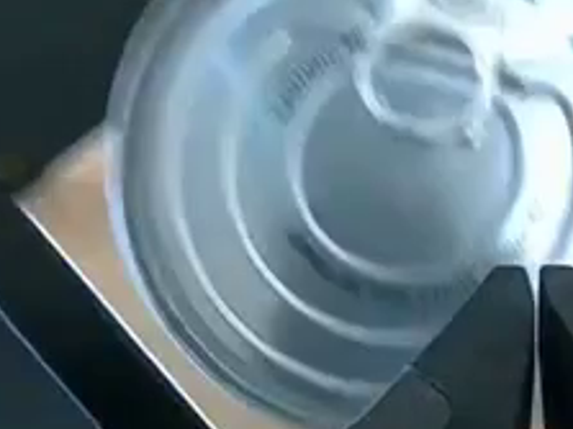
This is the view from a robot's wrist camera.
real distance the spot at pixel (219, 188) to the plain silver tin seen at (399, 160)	28 mm
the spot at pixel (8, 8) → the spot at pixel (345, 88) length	220 mm
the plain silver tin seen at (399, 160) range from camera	127 mm
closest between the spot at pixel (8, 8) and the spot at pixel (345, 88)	the spot at pixel (345, 88)
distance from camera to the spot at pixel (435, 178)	126 mm
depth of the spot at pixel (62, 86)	311 mm
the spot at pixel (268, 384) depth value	130 mm
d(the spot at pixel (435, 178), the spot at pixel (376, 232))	12 mm
